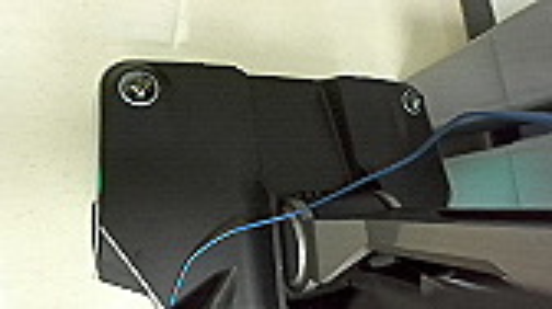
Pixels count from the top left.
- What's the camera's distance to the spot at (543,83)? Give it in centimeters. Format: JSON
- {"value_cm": 64.1}
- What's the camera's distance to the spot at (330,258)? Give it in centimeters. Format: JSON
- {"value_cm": 33.0}
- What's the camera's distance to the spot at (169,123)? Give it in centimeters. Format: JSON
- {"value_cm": 44.0}
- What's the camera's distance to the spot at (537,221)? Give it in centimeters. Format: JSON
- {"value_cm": 20.4}
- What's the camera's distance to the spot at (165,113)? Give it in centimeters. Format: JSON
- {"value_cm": 44.2}
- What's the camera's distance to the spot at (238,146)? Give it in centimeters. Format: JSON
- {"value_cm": 45.9}
